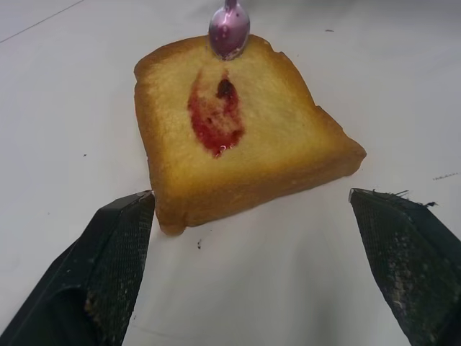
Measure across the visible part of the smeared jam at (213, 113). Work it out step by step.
Real span ≈ 2.8 cm
Opposite edges: (191, 118), (238, 109)
Span in the image = √((238 - 191)² + (118 - 109)²) = 48 px
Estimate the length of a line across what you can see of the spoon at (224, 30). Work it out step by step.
Real span ≈ 2.7 cm
Opposite edges: (209, 30), (249, 30)
Span in the image = 249 - 209 = 40 px
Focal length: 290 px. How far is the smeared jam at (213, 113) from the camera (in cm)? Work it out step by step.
Depth = focal length · real span / span in the image = 290 · 2.8 / 48 = 16.9 cm
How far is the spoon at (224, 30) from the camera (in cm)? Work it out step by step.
Depth = focal length · real span / span in the image = 290 · 2.7 / 40 = 19.6 cm
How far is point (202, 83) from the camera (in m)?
0.180
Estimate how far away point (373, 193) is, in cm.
9.3
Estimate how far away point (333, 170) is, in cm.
15.1
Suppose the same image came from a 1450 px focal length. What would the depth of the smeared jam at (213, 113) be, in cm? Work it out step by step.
Depth = focal length · real span / span in the image = 1450 · 2.8 / 48 = 84.6 cm
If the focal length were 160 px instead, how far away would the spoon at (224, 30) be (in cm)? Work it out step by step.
Depth = focal length · real span / span in the image = 160 · 2.7 / 40 = 10.8 cm
